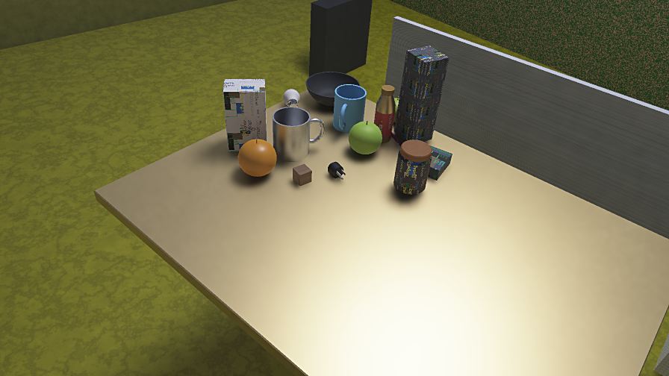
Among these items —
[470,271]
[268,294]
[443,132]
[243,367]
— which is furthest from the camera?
[443,132]

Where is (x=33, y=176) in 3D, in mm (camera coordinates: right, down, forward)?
(-1352, -52, 2258)

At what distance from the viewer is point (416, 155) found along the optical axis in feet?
3.374

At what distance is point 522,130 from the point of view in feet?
4.937

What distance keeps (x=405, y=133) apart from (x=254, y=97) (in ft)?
1.262

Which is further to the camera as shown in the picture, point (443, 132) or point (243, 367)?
point (443, 132)

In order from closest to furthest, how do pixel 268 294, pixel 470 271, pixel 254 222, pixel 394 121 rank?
1. pixel 268 294
2. pixel 470 271
3. pixel 254 222
4. pixel 394 121

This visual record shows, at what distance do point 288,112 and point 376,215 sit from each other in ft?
1.097

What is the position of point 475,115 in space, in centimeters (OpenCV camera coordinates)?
(44.7, -23.0, 158.7)

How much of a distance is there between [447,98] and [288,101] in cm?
58.2

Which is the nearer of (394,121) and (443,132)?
(394,121)

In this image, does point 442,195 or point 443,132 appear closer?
point 442,195

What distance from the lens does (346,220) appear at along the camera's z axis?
1.017m

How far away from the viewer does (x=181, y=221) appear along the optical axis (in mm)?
988

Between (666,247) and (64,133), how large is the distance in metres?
2.569

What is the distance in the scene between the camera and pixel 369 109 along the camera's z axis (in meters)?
1.368

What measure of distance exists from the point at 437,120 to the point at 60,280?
57.41 inches

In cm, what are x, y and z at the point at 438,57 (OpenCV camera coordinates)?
(23.4, -29.2, 112.5)

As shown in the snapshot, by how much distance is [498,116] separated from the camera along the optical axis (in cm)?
153.6

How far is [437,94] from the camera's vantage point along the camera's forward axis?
118.0 cm

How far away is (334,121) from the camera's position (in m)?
1.279

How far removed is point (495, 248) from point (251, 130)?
58.8cm

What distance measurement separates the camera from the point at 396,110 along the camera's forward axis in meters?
1.280
